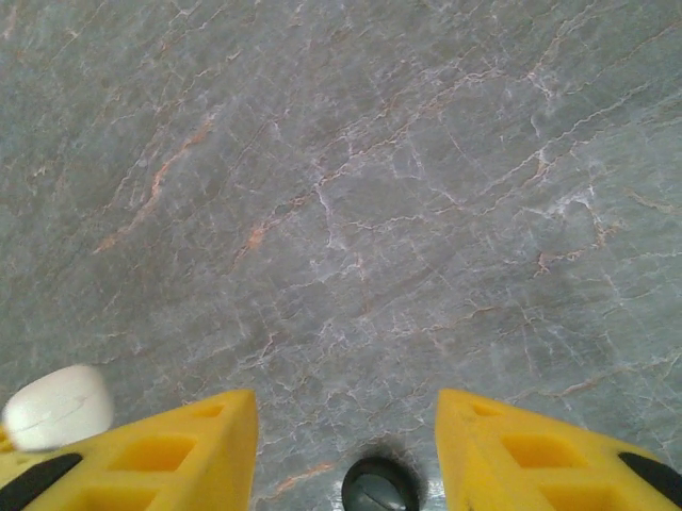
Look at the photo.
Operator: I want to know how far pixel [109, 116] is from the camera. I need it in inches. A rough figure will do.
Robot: 15 inches
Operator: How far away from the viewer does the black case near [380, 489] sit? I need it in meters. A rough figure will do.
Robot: 0.25 meters
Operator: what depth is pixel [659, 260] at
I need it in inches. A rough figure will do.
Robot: 8 inches
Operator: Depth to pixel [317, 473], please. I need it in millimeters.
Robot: 287 millimeters
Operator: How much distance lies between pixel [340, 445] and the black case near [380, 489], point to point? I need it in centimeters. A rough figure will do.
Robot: 4 centimeters
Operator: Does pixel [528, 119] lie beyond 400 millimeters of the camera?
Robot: no
